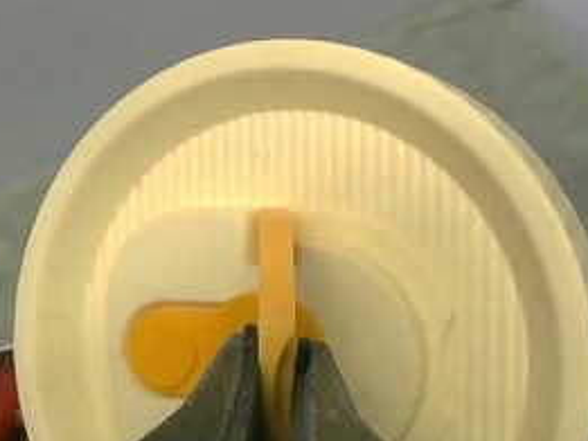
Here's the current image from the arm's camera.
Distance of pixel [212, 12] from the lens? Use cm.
70.5 centimeters
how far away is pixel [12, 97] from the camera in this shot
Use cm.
63.6 centimeters
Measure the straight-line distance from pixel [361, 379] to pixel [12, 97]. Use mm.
537 millimeters
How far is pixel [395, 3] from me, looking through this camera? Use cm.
85.6 centimeters
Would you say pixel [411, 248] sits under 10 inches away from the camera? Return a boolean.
true
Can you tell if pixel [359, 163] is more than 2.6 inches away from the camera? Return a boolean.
true
